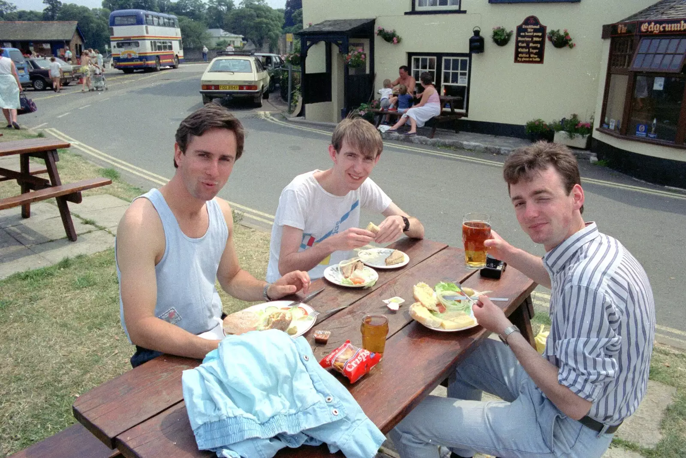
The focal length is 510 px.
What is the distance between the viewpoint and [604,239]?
2.00 meters

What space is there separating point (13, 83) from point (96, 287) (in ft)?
35.0

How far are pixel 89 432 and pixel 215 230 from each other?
40.5 inches

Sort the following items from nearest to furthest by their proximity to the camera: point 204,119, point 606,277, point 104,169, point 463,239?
point 606,277 < point 204,119 < point 463,239 < point 104,169

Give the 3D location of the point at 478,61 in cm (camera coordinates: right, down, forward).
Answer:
(344, -424, 1282)

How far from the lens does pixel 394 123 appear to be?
46.0 feet

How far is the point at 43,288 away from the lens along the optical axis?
4594 mm

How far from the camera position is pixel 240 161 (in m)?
10.2

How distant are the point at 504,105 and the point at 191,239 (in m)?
11.7

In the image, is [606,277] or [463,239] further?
[463,239]

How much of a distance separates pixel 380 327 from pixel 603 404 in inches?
34.3

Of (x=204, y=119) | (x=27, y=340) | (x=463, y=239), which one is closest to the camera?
(x=204, y=119)

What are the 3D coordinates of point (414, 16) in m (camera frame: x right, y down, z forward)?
(1.94, -5.74, 13.64)

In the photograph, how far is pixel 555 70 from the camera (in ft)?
38.2

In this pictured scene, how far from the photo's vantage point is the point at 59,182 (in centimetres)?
612

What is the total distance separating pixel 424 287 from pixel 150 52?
118ft

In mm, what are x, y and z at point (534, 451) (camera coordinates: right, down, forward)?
(768, 892, 2025)

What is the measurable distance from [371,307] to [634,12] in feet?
35.9

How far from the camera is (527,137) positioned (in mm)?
12344

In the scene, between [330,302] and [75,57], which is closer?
[330,302]

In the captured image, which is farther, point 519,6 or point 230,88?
point 230,88

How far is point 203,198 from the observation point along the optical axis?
2.31 meters

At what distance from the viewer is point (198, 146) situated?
2.27 metres
